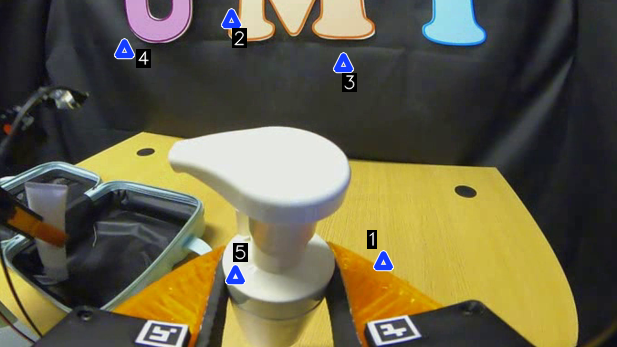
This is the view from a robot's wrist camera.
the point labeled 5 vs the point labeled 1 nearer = the point labeled 5
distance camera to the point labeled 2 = 0.633 m
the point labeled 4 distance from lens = 0.688 m
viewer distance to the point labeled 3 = 0.671 m
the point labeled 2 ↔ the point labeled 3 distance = 0.322 m
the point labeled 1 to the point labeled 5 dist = 0.398 m
